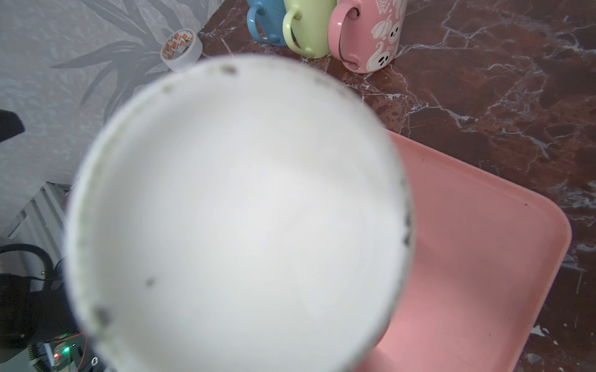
depth from camera for the spot at pixel x=476, y=58
Report lengths in cm. 29.4
Find the distance between the spot at pixel x=451, y=230 and the camera. Report lengths in cm. 23.8
How far is the spot at pixel x=469, y=45 from me, looking through this camera (cm)? 30.3
Depth of the spot at pixel x=122, y=33 from the viewer (cm)? 46.1
Say whether the spot at pixel x=457, y=136 sits closer to the lens than the spot at pixel x=204, y=53 does. Yes
If I'm looking through this camera, how far away is the spot at pixel x=497, y=42 (cm)? 29.3
